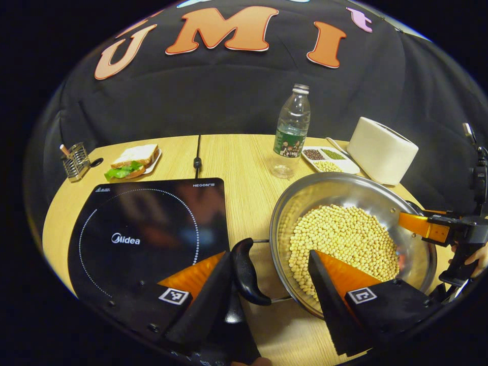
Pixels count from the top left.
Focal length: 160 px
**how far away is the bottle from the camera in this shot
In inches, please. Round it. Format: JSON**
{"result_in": 11}

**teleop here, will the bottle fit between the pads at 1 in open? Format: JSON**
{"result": false}

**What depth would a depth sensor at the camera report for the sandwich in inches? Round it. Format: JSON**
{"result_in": 11}

